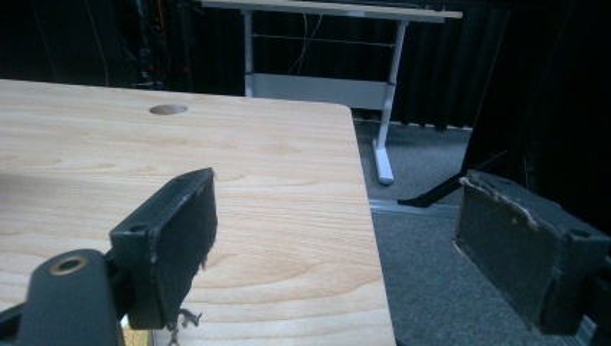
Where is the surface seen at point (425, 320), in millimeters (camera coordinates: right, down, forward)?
(324, 397, 835)

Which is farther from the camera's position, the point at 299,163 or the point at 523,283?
the point at 299,163

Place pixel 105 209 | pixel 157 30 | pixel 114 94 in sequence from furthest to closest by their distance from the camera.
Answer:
pixel 157 30
pixel 114 94
pixel 105 209

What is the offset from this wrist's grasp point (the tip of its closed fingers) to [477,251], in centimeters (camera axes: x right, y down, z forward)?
(3.9, 1.5, -2.6)

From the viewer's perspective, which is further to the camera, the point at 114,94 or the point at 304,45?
the point at 304,45

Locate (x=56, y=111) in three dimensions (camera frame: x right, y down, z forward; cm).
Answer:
(-31.5, -7.7, 39.5)

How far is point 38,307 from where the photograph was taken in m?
0.05

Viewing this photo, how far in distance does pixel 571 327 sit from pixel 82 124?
0.44m

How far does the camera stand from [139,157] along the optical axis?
0.30 meters

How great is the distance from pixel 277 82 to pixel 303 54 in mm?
509

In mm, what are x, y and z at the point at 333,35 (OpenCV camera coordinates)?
(176, -843, 1920)

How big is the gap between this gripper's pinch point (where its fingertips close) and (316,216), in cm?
12.1

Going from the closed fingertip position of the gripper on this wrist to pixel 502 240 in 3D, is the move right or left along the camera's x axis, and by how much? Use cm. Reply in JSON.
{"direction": "right", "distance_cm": 4.0}

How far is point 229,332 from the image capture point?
0.480 feet

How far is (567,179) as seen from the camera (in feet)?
3.45

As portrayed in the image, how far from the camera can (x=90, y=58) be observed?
1279 millimetres

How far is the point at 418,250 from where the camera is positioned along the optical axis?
42.52 inches

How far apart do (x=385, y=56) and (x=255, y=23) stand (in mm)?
830

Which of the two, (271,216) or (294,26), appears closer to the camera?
(271,216)

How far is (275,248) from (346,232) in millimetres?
51

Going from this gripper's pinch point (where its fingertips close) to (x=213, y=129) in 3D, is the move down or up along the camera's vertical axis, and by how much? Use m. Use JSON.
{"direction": "up", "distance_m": 0.058}

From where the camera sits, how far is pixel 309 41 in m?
1.92

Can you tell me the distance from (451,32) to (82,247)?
2220 millimetres

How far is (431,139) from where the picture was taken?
6.616ft

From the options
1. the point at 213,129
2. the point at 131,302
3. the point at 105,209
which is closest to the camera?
the point at 131,302

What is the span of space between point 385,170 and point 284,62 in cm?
98.6

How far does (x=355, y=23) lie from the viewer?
1896 mm
